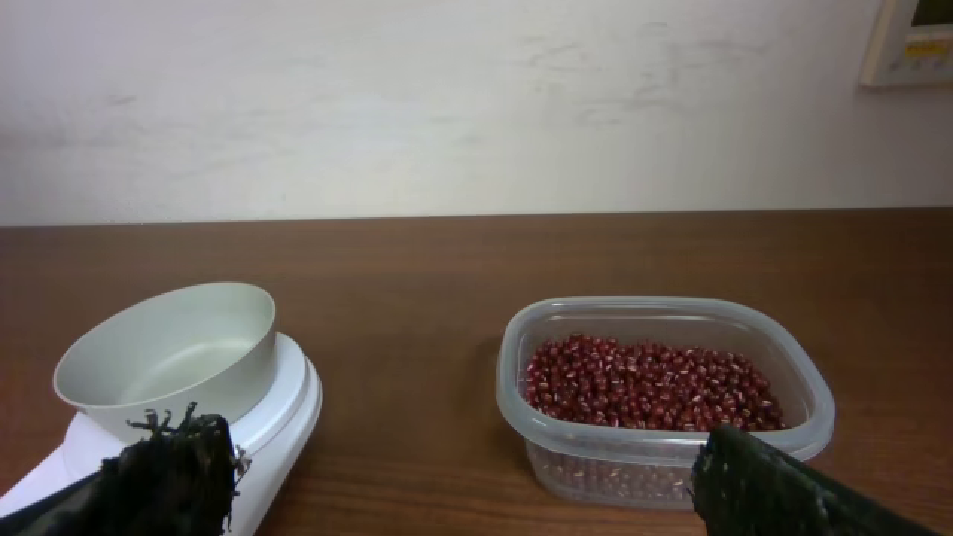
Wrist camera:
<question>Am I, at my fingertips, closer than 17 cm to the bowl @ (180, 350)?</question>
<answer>No.</answer>
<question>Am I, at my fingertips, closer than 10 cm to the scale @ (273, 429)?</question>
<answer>No.</answer>
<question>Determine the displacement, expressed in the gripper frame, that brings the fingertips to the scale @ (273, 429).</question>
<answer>Left: 12.0 cm, down: 13.7 cm, forward: 14.9 cm.</answer>
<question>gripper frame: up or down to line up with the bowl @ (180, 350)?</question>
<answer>Down.</answer>
